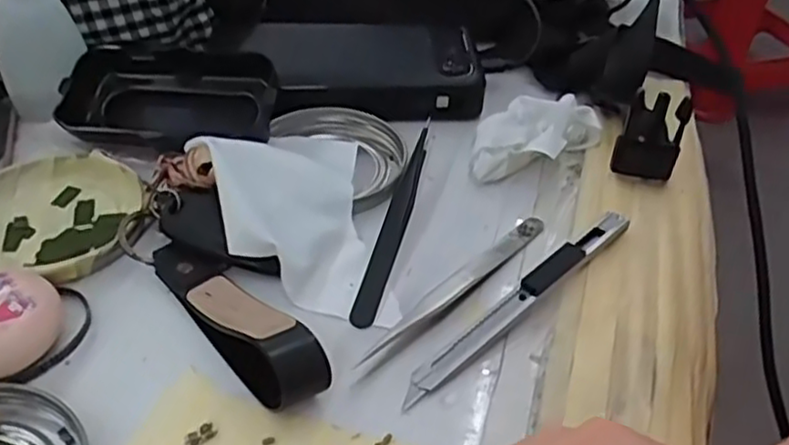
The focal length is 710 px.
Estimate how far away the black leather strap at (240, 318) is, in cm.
27.3
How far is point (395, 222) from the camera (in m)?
0.32
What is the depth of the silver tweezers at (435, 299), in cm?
30.0
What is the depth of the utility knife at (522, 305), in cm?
29.1
